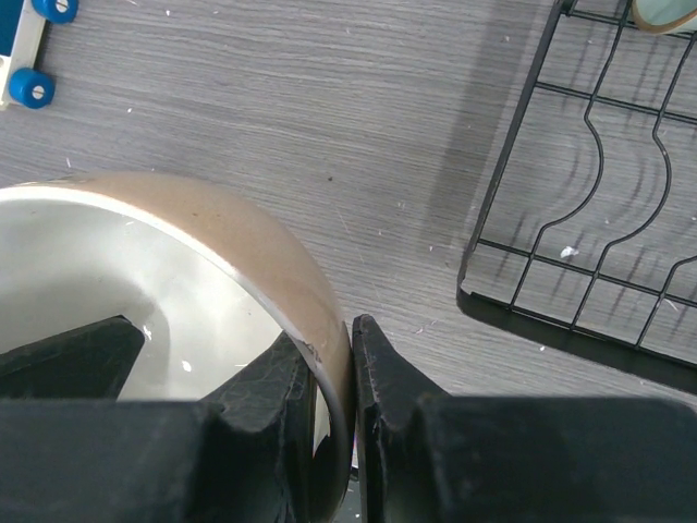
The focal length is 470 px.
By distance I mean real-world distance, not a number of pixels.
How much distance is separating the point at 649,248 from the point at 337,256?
190 mm

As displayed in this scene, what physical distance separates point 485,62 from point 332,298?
0.221 meters

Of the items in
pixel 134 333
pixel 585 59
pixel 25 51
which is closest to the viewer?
pixel 134 333

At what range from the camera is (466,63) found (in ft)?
0.924

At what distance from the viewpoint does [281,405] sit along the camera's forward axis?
7.6cm

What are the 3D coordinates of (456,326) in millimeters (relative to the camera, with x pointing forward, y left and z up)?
(310, -71, -43)

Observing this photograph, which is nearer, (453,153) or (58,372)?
(58,372)

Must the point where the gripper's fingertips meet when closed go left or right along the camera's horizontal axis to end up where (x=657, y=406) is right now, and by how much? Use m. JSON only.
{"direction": "right", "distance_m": 0.027}

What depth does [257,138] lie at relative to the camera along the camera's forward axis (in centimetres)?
32.1

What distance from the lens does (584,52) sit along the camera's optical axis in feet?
0.870

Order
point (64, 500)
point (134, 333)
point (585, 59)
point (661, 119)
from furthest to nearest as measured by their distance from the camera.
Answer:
point (585, 59) → point (661, 119) → point (134, 333) → point (64, 500)

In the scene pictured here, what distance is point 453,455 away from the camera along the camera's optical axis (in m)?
0.034

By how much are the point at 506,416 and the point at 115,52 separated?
0.386m

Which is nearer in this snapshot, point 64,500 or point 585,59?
point 64,500

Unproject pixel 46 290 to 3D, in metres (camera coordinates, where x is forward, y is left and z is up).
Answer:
(0.139, 0.090, -0.009)

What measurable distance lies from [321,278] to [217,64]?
0.840ft

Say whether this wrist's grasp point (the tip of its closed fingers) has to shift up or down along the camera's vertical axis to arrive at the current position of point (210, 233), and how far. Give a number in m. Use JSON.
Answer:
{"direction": "up", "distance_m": 0.025}

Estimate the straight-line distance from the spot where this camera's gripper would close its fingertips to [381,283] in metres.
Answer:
0.170

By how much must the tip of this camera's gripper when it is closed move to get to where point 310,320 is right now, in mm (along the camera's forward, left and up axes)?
(-51, 4, 8)

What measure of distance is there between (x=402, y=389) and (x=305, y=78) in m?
0.265

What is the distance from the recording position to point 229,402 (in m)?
0.077

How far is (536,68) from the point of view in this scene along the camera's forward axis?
27.0 centimetres

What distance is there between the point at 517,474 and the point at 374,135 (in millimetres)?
287

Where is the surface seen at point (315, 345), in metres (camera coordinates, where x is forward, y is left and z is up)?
(0.094, 0.007, -0.017)

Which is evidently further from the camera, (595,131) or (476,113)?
(476,113)

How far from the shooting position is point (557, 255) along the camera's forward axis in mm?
287

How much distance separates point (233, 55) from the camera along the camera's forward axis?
12.41 inches
